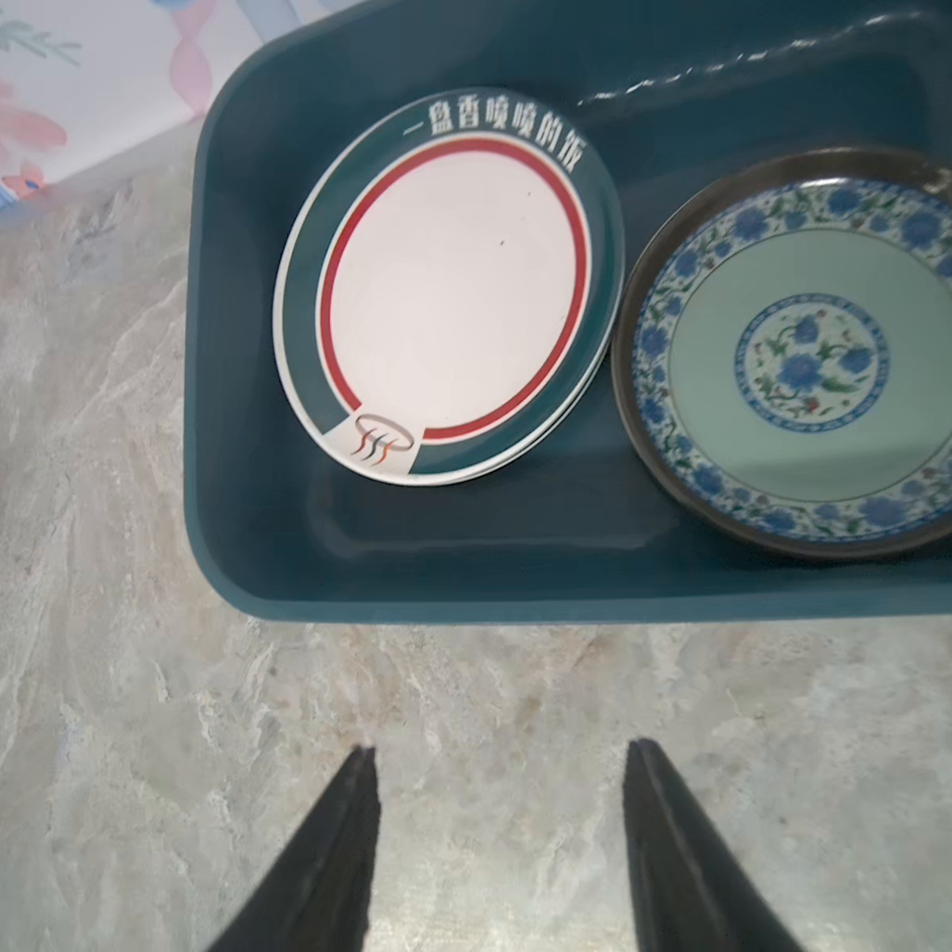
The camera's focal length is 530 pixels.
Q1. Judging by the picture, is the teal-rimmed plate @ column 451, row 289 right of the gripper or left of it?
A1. left

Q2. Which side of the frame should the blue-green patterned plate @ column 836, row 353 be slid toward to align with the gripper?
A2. left

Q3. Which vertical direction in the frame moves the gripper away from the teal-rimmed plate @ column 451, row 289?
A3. down

